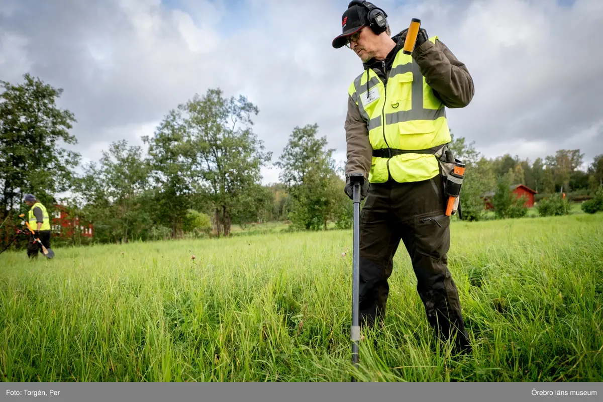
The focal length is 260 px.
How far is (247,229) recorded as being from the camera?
2962 cm

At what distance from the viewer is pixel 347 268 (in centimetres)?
359

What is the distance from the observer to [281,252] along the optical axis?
5.27m

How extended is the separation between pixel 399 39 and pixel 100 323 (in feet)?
11.0

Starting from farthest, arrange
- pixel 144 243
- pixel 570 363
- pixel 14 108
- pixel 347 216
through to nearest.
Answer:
1. pixel 347 216
2. pixel 144 243
3. pixel 14 108
4. pixel 570 363

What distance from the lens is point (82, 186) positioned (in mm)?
18922

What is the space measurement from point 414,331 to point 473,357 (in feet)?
1.25

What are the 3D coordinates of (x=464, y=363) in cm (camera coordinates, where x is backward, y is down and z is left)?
(-161, 102, -103)

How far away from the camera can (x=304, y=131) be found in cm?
2955

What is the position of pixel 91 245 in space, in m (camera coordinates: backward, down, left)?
(-13.66, 2.38, 11.26)

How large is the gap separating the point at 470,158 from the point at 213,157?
29386 millimetres

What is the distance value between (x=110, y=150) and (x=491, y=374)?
30801mm

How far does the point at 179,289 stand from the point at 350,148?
2515 millimetres

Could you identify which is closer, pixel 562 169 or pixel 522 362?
pixel 522 362

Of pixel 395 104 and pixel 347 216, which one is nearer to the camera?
pixel 395 104

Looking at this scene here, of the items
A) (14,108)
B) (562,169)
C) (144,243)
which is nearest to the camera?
(14,108)

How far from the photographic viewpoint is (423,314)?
2.22 metres

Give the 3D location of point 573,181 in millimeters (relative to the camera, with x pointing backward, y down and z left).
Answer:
(-46938, -3558, -50041)

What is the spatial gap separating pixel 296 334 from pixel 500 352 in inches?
55.7

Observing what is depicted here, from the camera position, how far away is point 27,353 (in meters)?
1.91

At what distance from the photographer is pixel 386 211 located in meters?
2.03

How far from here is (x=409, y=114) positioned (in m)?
1.89

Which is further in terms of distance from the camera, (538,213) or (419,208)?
(538,213)
